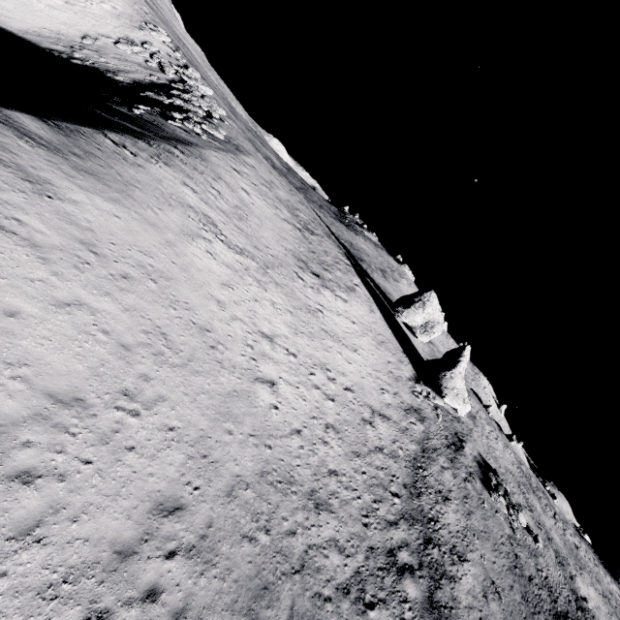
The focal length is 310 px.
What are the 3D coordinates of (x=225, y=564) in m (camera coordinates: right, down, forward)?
(-2.56, 7.69, 9.38)

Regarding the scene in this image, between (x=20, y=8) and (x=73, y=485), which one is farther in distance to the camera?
(x=20, y=8)

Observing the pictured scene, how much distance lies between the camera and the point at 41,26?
117 ft

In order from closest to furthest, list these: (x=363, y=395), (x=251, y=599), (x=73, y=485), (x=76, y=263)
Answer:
1. (x=73, y=485)
2. (x=251, y=599)
3. (x=76, y=263)
4. (x=363, y=395)

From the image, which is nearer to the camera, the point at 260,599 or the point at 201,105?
the point at 260,599

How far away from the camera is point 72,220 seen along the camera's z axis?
37.1ft

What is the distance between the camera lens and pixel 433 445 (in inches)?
1054

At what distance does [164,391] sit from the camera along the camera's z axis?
433 inches

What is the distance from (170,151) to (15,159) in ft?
37.9

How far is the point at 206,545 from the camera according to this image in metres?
9.25

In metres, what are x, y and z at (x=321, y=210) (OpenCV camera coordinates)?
(2.60, -23.14, 72.25)

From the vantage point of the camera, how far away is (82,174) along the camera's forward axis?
13047 mm

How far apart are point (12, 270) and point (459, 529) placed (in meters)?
27.9

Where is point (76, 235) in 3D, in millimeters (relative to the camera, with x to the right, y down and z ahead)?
(-8396, -2660, 11125)

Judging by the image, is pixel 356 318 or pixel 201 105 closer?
pixel 356 318

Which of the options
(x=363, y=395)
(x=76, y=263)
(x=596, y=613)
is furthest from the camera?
(x=596, y=613)

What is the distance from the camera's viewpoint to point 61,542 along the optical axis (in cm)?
671

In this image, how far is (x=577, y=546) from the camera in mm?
36938

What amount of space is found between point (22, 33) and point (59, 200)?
41.3 metres

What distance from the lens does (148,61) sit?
40.1 meters

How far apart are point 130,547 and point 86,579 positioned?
105cm

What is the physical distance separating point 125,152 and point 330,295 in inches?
758

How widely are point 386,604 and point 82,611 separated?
41.2 feet
